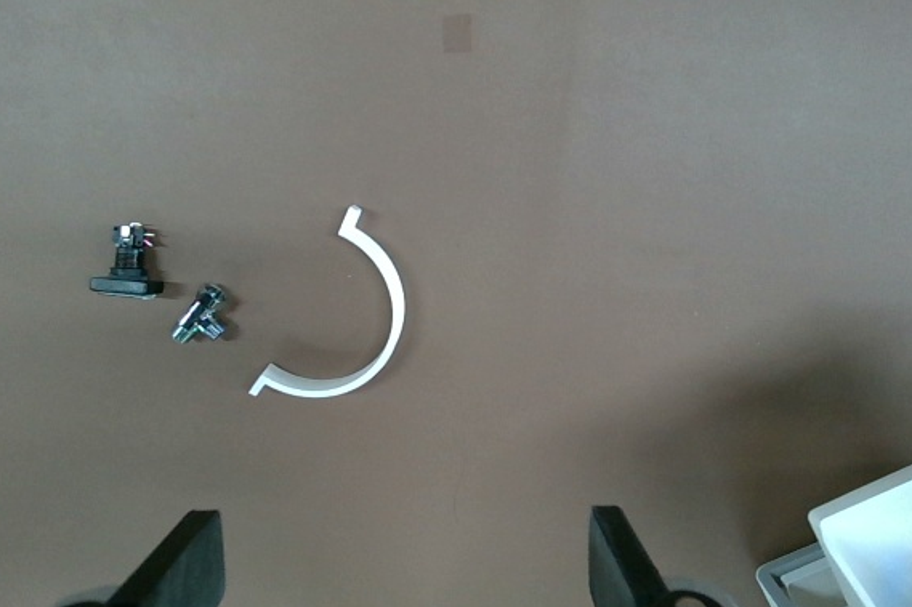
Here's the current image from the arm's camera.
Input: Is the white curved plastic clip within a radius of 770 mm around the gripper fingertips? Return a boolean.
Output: true
